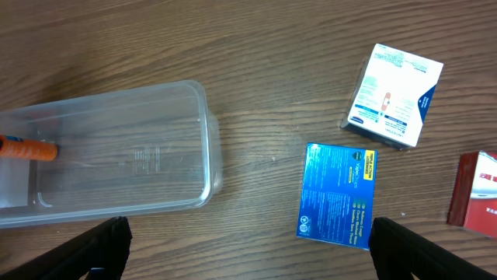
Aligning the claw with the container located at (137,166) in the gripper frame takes 6 inches left and 5 inches down.
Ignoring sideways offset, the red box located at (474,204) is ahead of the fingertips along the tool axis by 6 inches.
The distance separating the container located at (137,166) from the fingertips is 12 inches.
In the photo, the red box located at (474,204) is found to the right of the gripper.
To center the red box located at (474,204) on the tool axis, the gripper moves 10 inches right and 4 inches down.
